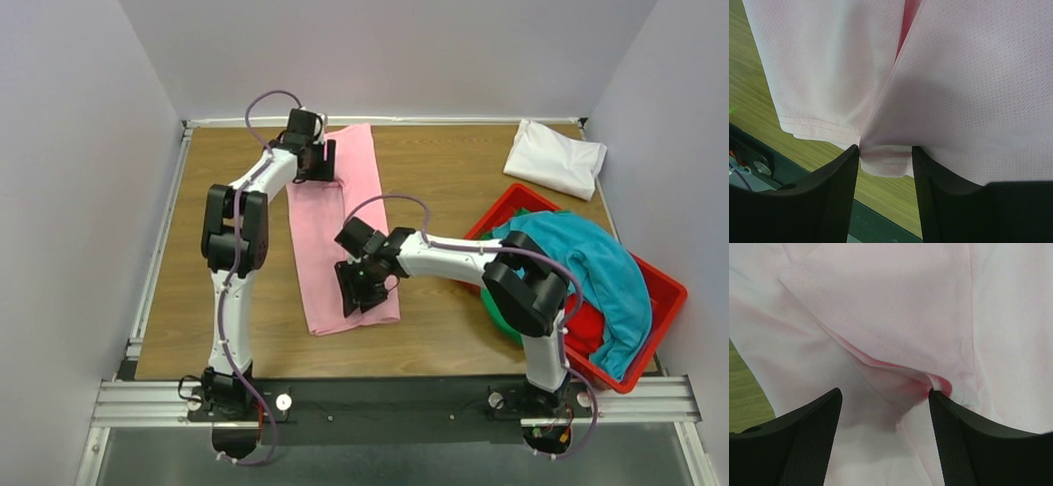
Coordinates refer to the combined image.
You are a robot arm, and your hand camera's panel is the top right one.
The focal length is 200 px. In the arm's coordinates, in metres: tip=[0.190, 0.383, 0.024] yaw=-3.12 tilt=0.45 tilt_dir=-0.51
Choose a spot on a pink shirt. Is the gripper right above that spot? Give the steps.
Pink shirt: pixel (972, 90)
Spot straight below the gripper: (884, 148)
Gap right in the picture ~ 0.050 m
Gap up in the picture ~ 0.059 m
Picture right, in the arm's axes = (cos(yaw), sin(yaw)) = (cos(-3.12), sin(-3.12)) = (-1.000, -0.022)
Picture up, in the arm's axes = (-sin(yaw), cos(yaw)) = (0.022, -1.000)
Move = gap right * picture right + gap up * picture up = 0.050 * (-1.000, -0.022) + 0.059 * (0.022, -1.000) = (-0.049, -0.060) m
Target = tip + move = (0.190, 0.383) + (-0.049, -0.060) = (0.141, 0.323) m
Distance to move = sqrt((-0.049)**2 + (-0.060)**2) = 0.077 m
Lined up (within 0.02 m)? 0.077 >= 0.02, so no
